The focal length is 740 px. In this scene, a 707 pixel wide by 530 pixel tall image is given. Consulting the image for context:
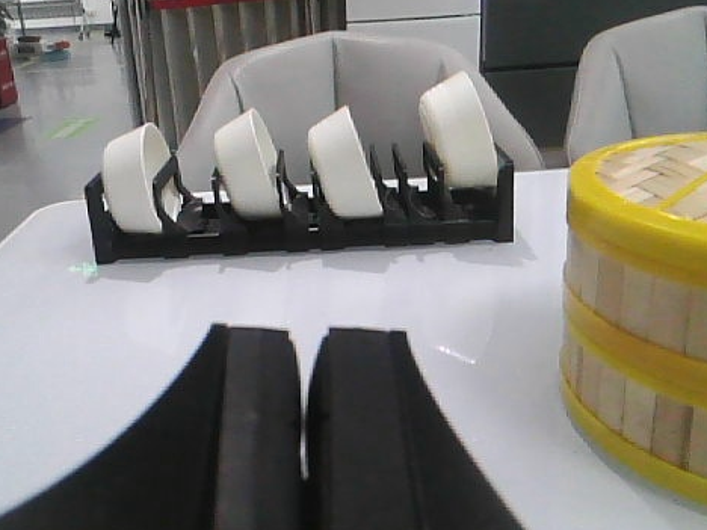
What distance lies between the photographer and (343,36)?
1064 millimetres

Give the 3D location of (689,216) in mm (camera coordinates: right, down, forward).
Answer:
(157, -23, 360)

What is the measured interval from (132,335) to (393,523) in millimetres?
525

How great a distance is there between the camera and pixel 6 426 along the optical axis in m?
0.468

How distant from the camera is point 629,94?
106.6 cm

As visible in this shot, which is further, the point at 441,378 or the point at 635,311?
the point at 441,378

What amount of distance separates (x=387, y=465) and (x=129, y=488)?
2.9 cm

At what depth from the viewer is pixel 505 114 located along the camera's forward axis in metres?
0.977

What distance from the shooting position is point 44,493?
0.241ft

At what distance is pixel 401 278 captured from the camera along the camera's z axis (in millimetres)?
653

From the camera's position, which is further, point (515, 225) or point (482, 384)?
point (515, 225)

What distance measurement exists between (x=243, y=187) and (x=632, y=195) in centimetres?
39.7

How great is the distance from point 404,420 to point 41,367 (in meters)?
0.499

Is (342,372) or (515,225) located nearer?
(342,372)

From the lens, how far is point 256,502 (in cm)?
8.0

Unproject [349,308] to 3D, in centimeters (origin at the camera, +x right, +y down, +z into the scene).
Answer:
(-0.3, 3.5, 60.2)

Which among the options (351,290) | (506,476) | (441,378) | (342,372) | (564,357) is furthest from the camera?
(351,290)

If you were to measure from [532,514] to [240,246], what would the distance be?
15.86 inches

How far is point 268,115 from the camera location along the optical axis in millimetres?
1023

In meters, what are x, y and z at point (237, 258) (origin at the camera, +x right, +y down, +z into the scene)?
(-0.111, -0.006, 0.706)

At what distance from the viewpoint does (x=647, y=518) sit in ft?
1.253

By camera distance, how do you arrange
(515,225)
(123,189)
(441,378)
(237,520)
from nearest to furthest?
1. (237,520)
2. (441,378)
3. (123,189)
4. (515,225)

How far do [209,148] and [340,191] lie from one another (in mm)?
329
